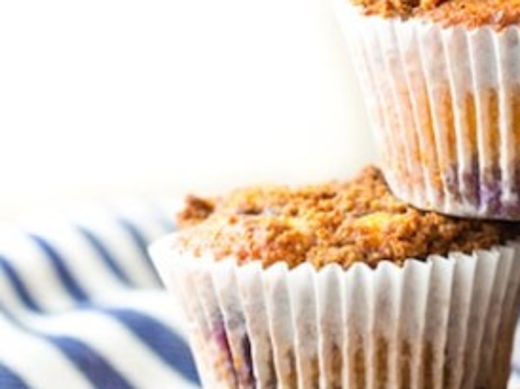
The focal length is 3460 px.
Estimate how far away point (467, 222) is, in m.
0.641
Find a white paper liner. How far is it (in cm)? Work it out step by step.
Location: (348, 344)
Edges: (188, 336), (511, 344)
Span in the image = sqrt((511 - 188)^2 + (344 - 336)^2) = 323 px
Actual span: about 5.9 cm
Distance = focal length * actual span / span in the image = 3460 * 5.9 / 323 = 63.2 cm
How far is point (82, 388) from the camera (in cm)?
69.1
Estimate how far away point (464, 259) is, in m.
0.626
